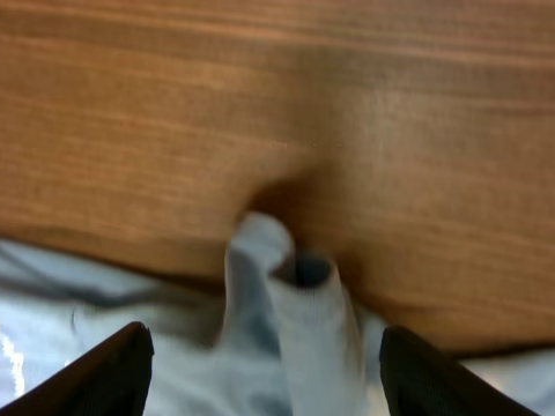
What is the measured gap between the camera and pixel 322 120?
0.149m

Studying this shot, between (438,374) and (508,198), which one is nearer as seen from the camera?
(438,374)

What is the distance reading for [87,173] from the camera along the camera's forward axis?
16.3 cm

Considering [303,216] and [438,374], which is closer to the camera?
[438,374]

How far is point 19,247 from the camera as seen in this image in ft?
0.568

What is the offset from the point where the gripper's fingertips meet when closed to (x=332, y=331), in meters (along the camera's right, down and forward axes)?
(0.025, 0.015, 0.057)

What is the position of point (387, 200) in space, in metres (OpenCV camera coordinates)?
(0.044, -0.003, 0.152)

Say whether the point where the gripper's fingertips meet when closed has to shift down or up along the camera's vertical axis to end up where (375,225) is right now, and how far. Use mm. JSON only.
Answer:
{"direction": "up", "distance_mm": 27}

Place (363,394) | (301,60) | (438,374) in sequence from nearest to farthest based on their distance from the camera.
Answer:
(438,374), (301,60), (363,394)

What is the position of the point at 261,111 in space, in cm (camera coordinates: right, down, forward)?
(-0.6, -3.9, 15.0)

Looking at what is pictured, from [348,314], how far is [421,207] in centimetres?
5.3

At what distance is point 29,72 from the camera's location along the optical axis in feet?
0.514

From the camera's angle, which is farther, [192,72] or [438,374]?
[192,72]

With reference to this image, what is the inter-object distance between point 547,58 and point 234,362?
17.3cm

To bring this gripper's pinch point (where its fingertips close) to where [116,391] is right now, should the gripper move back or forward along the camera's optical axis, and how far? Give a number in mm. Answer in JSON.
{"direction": "back", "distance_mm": 21}

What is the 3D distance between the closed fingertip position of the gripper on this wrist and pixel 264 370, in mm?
83

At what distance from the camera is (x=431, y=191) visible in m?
0.150

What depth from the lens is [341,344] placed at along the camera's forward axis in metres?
0.155

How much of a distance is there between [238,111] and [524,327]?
0.147 meters

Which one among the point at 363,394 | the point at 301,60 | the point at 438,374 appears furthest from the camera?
the point at 363,394

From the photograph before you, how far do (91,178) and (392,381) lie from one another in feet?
0.468

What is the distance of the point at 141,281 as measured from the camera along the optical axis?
0.170 meters

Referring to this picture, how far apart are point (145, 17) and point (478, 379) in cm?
16.1

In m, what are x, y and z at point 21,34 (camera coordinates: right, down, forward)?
(-0.109, -0.074, 0.154)

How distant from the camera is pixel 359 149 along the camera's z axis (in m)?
0.149

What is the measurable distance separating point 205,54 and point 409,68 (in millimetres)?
79

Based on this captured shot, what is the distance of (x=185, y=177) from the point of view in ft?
0.520
